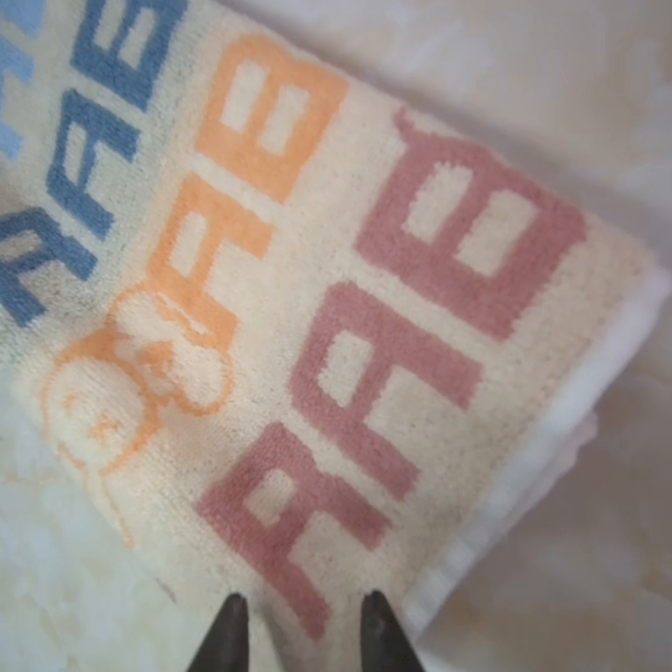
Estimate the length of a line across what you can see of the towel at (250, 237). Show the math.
True span ≈ 13.0 cm
Endpoints: (61, 458), (377, 90)
Span in the image = sqrt((377 - 61)^2 + (458 - 90)^2) = 485 px
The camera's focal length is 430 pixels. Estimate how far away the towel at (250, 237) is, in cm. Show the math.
Depth = focal length * true span / span in the image = 430 * 13.0 / 485 = 11.5 cm
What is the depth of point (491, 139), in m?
0.111
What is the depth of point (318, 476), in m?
0.116
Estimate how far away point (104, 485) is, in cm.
12.5
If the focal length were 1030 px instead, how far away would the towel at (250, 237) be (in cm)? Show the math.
Depth = focal length * true span / span in the image = 1030 * 13.0 / 485 = 27.6 cm
